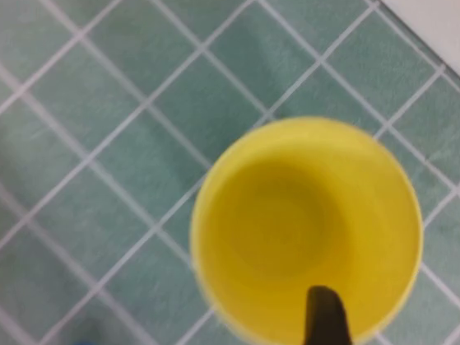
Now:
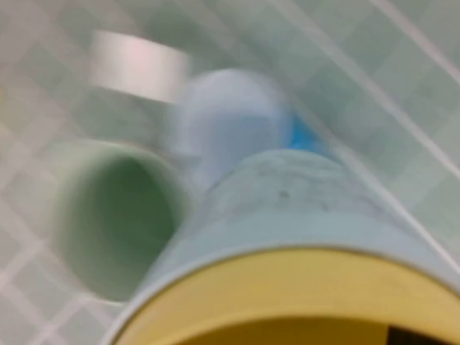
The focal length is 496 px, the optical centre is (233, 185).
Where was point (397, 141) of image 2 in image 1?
[158, 264]
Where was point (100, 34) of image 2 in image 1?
out of view
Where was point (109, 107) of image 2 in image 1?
out of view
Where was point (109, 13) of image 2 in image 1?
out of view
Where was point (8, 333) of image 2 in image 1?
out of view
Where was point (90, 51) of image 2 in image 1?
out of view
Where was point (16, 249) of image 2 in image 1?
out of view
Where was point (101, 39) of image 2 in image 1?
out of view
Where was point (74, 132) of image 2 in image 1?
out of view
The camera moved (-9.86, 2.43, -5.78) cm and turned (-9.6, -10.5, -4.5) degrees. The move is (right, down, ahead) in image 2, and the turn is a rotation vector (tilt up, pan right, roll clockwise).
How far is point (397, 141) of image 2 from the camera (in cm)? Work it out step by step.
In image 1: (158, 264)
Lens distortion: small
Without the rotation = (158, 264) rotated by (9.6, 10.5, 4.5) degrees = (247, 177)
Disparity in x = 247 − 397 = -150 px
Pixels from centre = 247 − 233 = 14 px
Depth = (focal length × move right − pixels from centre × move ahead) / disparity = (496 × (-9.86) − 14 × (-5.78)) / (-150) = (-4890.56 − (-80.92)) / (-150) = -4809.64 / (-150) = 32.1 cm
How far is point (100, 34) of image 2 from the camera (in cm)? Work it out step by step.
In image 1: out of view, so can't triangulate
Depth ≈ 34.2 cm
